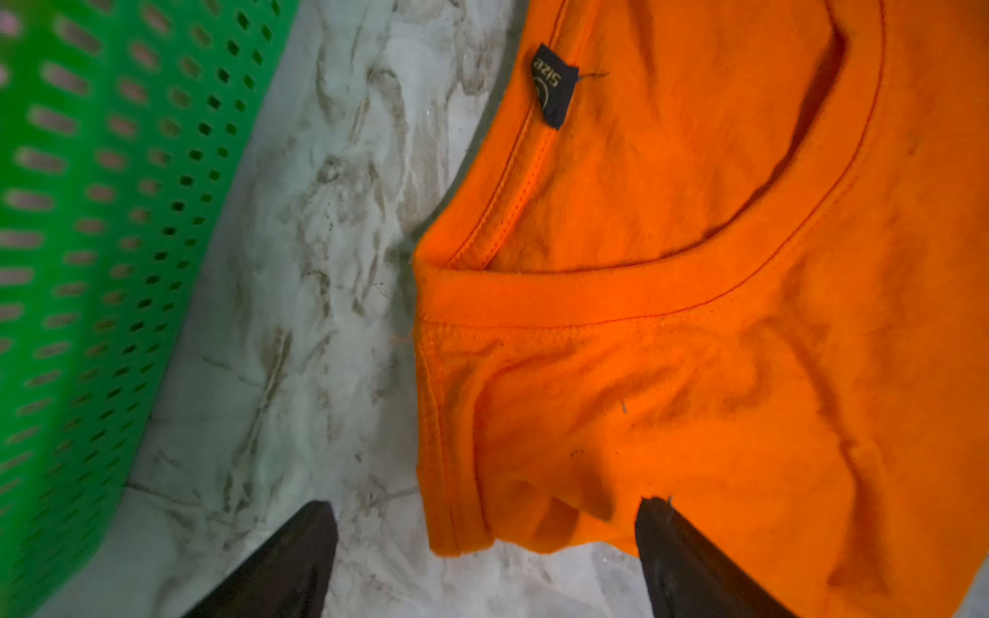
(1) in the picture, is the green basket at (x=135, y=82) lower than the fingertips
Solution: no
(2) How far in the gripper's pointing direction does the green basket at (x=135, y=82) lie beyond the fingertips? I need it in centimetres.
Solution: ~3.2 cm
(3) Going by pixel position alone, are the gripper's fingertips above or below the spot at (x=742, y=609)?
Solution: above
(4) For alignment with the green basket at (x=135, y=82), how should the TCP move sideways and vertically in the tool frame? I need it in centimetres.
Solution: left by 8.1 cm, then up by 9.8 cm
